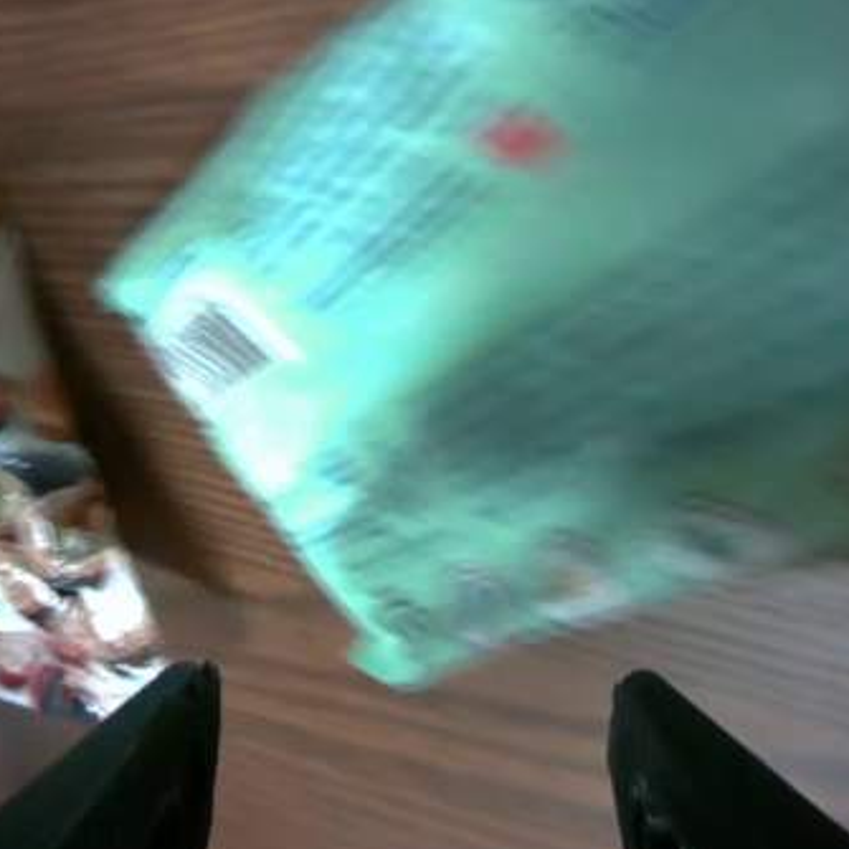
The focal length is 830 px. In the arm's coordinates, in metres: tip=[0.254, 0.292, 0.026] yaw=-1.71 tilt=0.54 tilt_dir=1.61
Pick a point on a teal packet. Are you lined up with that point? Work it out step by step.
Teal packet: at (677, 282)
Where the gripper would land: (477, 631)
Offset right in the picture ≈ 0.018 m
Offset up in the picture ≈ 0.051 m
Picture right, in the arm's axes = (cos(yaw), sin(yaw)) = (cos(-1.71), sin(-1.71)) = (-0.139, -0.990)
Picture up, in the arm's axes = (-sin(yaw), cos(yaw)) = (0.990, -0.139)
Move = offset right * picture right + offset up * picture up = 0.018 * (-0.139, -0.990) + 0.051 * (0.990, -0.139) = (0.048, -0.025) m
New position = tip + move = (0.254, 0.292) + (0.048, -0.025) = (0.302, 0.267) m
Distance to move = sqrt(0.048^2 + (-0.025)^2) = 0.054 m
Lined up (within 0.02 m)? 0.054 >= 0.02, so no
